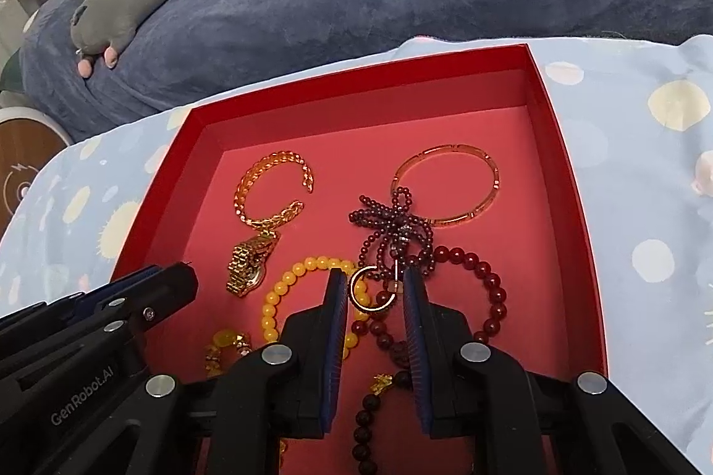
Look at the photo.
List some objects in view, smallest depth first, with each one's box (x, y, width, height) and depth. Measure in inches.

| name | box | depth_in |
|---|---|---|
| dark red bead bracelet | [433, 245, 74, 100] | 6.6 |
| gold bangle | [205, 329, 48, 50] | 7.4 |
| yellow bead bracelet | [261, 256, 110, 103] | 7.7 |
| gold bangle | [234, 151, 80, 80] | 10.5 |

